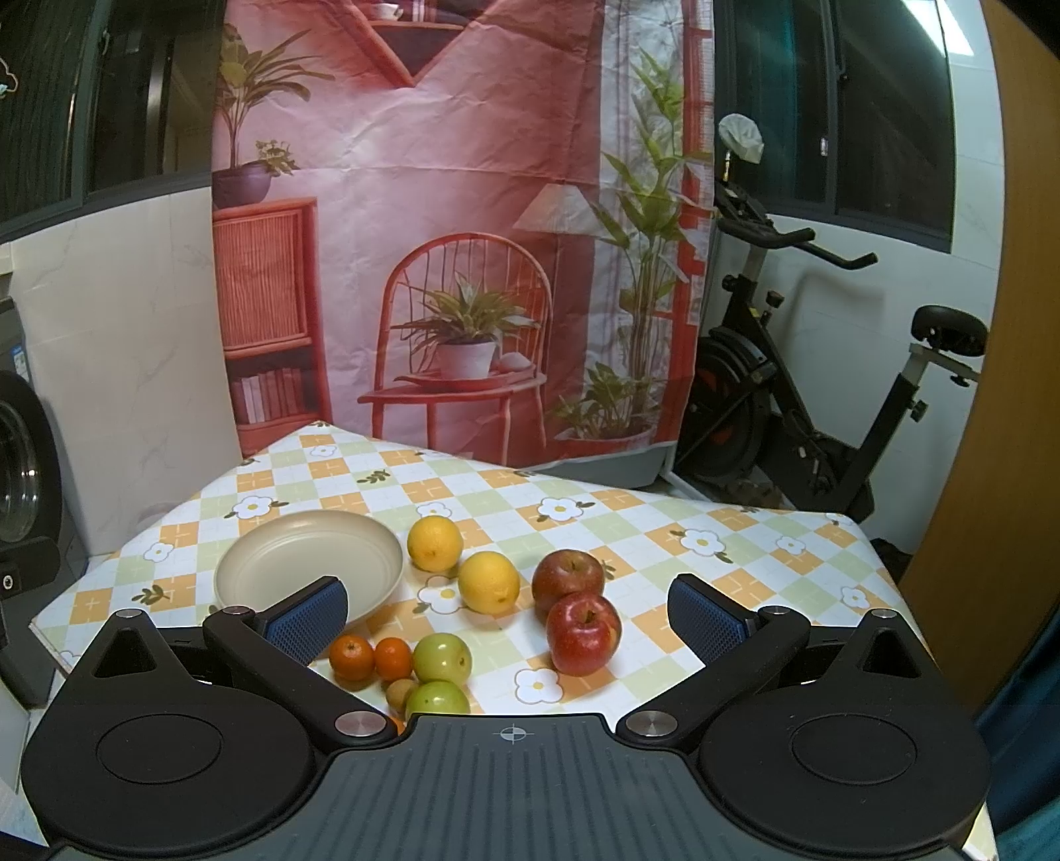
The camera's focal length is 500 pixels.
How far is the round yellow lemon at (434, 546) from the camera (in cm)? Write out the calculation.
Physical span ≈ 5.6 cm
Opposite edges: (434, 515), (434, 572)
Span in the image = 572 − 515 = 57 px
Depth = focal length × physical span ÷ span in the image = 500 × 5.6 ÷ 57 = 49.1 cm
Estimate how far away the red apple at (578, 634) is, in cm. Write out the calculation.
Physical span ≈ 5.9 cm
Opposite edges: (547, 642), (621, 624)
Span in the image = √((621 − 547)² + (642 − 624)²) = 76 px
Depth = focal length × physical span ÷ span in the image = 500 × 5.9 ÷ 76 = 38.8 cm
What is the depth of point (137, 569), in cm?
44.2
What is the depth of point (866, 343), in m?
1.17
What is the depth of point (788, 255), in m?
1.35
